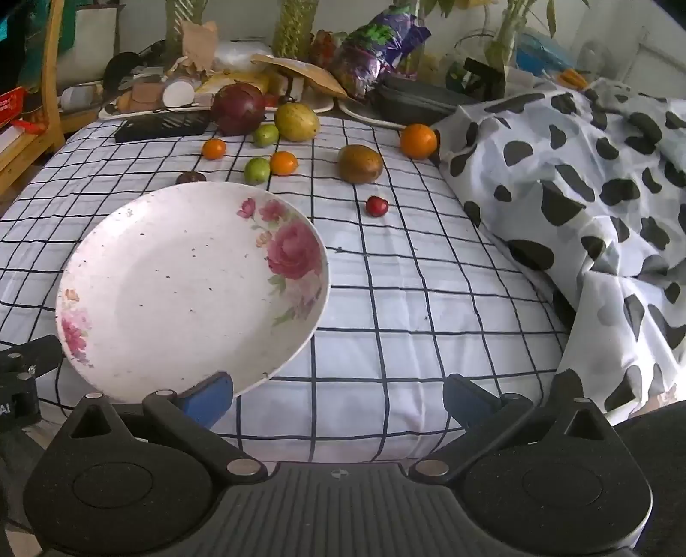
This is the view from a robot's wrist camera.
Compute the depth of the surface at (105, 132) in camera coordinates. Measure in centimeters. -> The surface at (105, 132) sits 36.0 centimeters from the camera.
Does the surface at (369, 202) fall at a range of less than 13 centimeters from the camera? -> no
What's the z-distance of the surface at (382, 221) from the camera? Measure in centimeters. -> The surface at (382, 221) appears at a camera distance of 31.1 centimeters.
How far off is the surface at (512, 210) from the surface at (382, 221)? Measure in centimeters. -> The surface at (382, 221) and the surface at (512, 210) are 15.7 centimeters apart.
